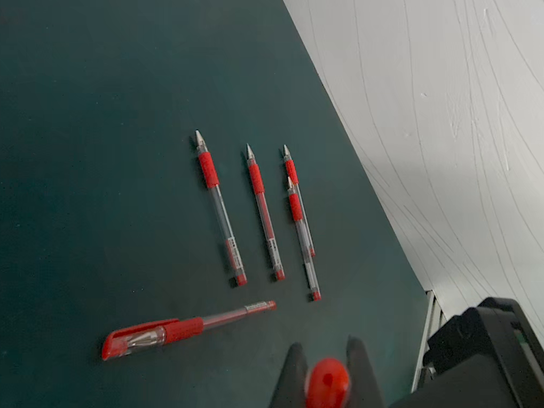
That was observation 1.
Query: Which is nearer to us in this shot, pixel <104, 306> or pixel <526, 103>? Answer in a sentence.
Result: It's pixel <104, 306>.
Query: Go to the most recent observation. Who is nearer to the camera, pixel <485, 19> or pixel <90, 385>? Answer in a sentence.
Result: The nearer one is pixel <90, 385>.
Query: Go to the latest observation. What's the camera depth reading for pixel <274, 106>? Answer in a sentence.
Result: I'd estimate 48.0 centimetres.
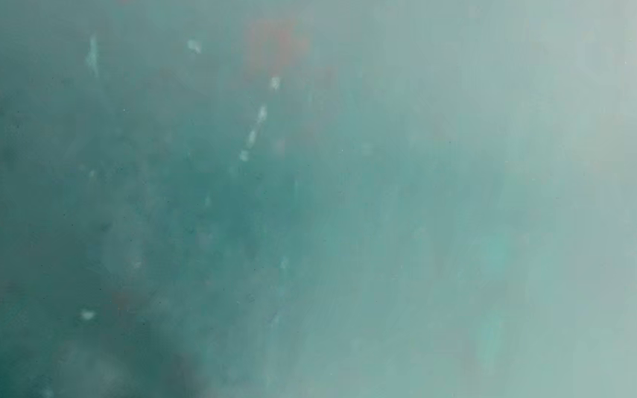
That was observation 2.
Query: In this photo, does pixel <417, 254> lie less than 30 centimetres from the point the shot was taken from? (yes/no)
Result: yes
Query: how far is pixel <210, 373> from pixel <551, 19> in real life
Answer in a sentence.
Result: I'd say 15.9 centimetres.
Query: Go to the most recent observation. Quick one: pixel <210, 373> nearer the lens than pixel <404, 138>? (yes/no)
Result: yes
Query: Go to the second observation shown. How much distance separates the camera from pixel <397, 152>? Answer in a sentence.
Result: I'd say 14.3 centimetres.
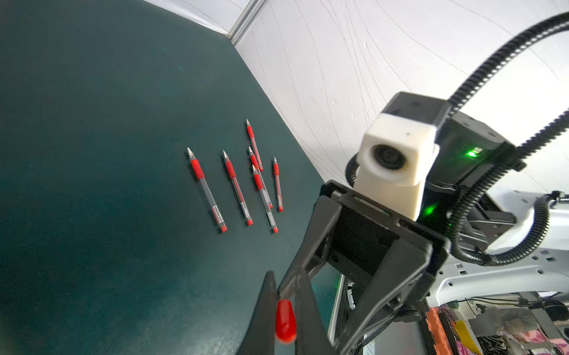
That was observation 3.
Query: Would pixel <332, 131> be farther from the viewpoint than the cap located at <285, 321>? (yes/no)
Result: yes
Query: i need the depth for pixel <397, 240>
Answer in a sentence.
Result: Pixel <397, 240> sits about 13.3 centimetres away.
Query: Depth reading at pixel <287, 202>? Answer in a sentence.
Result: It's 44.3 centimetres away.
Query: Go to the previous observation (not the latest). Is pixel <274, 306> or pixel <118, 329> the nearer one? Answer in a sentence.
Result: That would be pixel <118, 329>.
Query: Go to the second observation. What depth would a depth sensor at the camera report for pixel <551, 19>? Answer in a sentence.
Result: It's roughly 19.4 centimetres from the lens.
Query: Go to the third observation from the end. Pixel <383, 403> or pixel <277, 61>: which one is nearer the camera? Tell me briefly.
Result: Pixel <383, 403>, it seems.
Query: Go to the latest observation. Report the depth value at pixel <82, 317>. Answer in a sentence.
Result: That's 15.8 centimetres.
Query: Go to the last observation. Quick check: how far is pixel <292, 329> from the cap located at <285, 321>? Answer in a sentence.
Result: That's roughly 0.4 centimetres.
